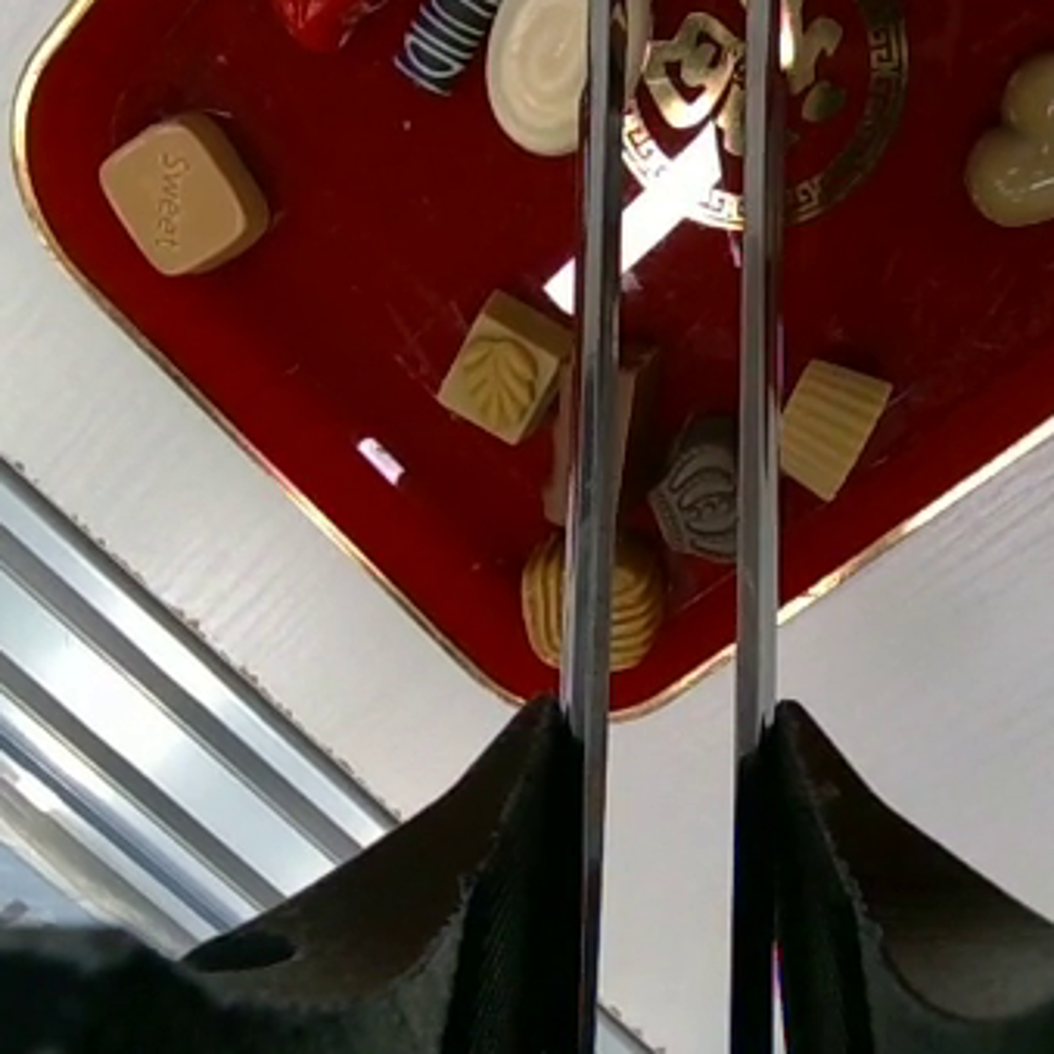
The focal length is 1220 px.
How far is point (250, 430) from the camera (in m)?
0.240
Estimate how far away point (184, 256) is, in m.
0.232
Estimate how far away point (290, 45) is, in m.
0.221
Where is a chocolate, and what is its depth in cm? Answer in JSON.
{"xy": [452, 23], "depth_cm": 21.1}
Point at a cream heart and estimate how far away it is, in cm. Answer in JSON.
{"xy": [1052, 163], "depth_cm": 20.5}
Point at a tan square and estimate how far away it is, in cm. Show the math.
Position in the image: (181, 194)
Opposite edges: (132, 232), (240, 160)
Size in the image = √((240 − 132)² + (232 − 160)²) = 130 px
True size ≈ 2.5 cm
Distance from the camera = focal length × true size / size in the image = 1220 × 2.5 / 130 = 23.5 cm
